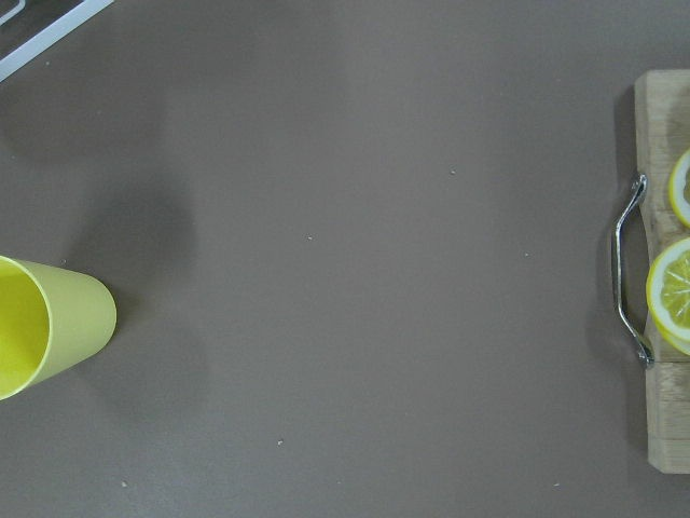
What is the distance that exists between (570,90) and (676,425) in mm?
210

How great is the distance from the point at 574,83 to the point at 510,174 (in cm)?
7.0

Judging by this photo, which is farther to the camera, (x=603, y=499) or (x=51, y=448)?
(x=51, y=448)

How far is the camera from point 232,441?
1.070 ft

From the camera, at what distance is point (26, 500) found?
1.100 ft

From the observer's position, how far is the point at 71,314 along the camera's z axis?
10.79 inches

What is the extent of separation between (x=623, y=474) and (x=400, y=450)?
137mm

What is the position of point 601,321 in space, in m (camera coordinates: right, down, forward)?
(0.158, 0.037, 0.311)

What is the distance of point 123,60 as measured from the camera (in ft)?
1.12

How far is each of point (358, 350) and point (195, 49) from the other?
228mm

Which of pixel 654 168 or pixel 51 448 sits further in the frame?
pixel 51 448

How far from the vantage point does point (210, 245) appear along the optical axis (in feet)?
1.09

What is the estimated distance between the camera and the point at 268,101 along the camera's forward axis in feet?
1.09

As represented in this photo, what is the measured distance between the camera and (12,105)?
13.63 inches

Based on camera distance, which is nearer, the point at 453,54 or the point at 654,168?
the point at 654,168

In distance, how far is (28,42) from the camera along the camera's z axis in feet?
1.11

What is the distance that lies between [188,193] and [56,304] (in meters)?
0.11

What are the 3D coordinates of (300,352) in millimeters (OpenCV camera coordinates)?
(-29, 59, 325)

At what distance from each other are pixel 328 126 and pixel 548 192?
0.481ft

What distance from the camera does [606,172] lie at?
0.31m

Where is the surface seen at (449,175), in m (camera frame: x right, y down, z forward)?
(0.066, -0.056, 0.322)
